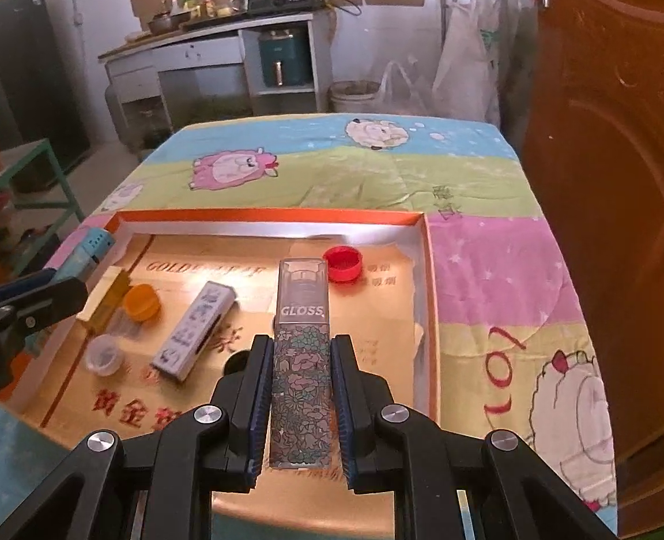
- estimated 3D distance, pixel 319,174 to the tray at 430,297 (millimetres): 222
